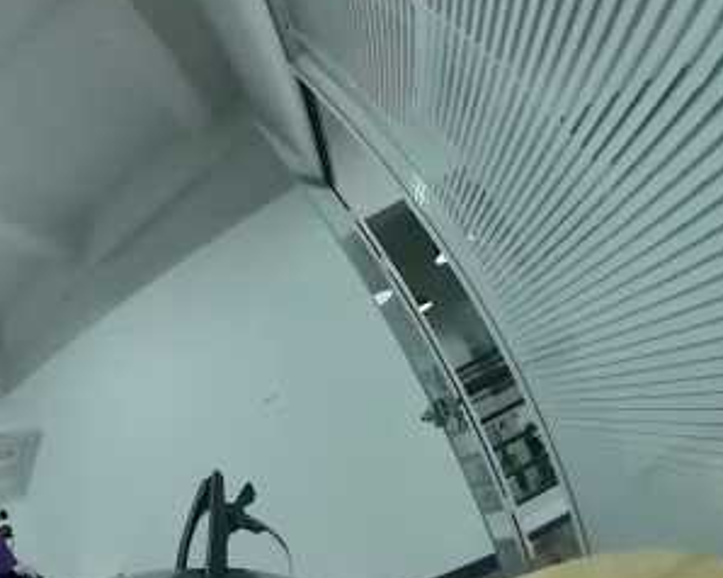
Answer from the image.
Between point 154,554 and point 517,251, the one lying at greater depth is point 154,554.
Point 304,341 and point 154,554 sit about 171 cm from each other.
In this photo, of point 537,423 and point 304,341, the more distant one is point 304,341.
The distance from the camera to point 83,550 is 162 cm.
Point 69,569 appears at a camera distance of 156 cm.
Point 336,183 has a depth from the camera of 225 cm.
